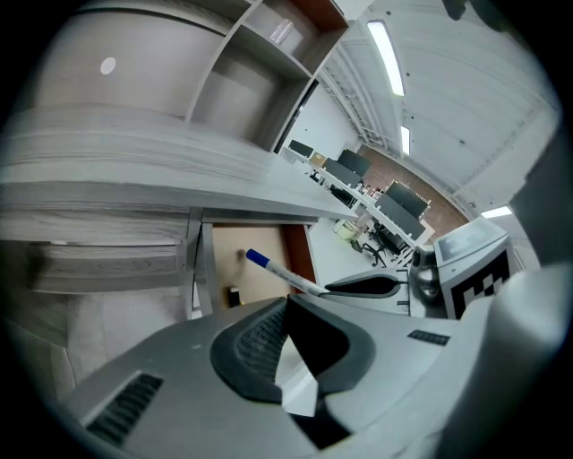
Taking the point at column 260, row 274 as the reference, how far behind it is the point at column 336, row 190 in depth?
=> About 261.6 cm
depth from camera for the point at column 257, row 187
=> About 10.6 cm
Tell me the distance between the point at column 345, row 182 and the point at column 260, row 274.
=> About 237.6 cm
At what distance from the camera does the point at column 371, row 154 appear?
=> About 395.5 cm
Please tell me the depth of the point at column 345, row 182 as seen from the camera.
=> About 215.5 cm
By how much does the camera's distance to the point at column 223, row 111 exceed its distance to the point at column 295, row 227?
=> About 5.4 cm
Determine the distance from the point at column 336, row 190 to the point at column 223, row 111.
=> About 288.5 cm
